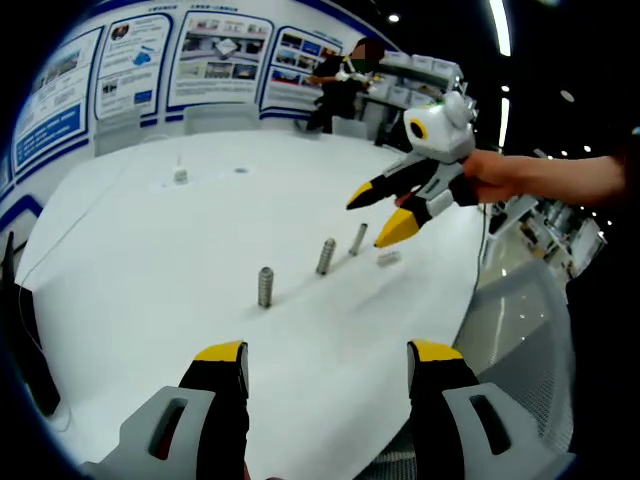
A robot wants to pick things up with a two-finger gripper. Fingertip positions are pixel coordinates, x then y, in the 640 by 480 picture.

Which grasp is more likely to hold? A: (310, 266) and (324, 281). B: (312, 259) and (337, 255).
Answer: B

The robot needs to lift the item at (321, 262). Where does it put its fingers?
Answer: [[314, 257], [335, 258]]

